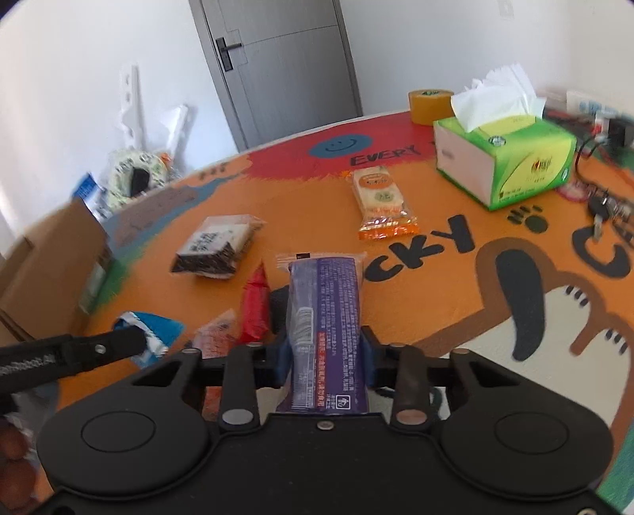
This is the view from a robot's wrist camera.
From this vantage point, how far off is the spot at [526, 108]? Round it.
0.22 m.

Camera-to-purple packet at [325, 313] range? Round it.
0.13 m.

The spot at [77, 209] is how far from the purple packet at [325, 313]? Round it.
0.34 m.

Is the spot at [516, 417] nearer to the point the photo was taken from than the spot at [90, 247]?
Yes.

please estimate depth for the spot at [151, 45]
Round it.
1.18 m.

How far away does the spot at [116, 73] sit from the point where this was shot? Round it.
1.20 m.

Estimate the depth separation of the spot at [167, 197] relative to the spot at [77, 209]. Round it.
0.18 m.

